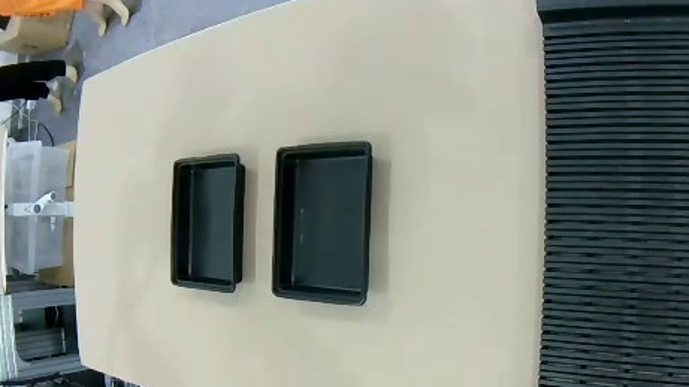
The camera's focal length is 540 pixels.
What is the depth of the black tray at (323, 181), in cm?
65.0
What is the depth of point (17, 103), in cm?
272.6
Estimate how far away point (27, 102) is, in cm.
272.4
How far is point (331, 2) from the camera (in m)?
0.644
